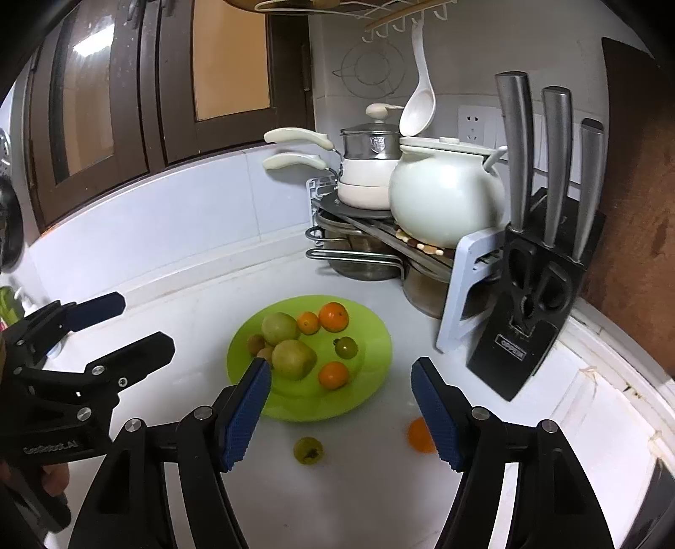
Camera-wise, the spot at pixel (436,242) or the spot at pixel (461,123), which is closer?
spot at pixel (436,242)
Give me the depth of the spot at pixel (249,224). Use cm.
53
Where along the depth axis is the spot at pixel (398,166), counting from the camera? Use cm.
29
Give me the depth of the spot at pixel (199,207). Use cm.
46
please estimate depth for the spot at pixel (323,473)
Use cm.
21
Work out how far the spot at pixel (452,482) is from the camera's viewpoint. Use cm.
19
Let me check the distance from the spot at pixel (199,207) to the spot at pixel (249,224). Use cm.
12
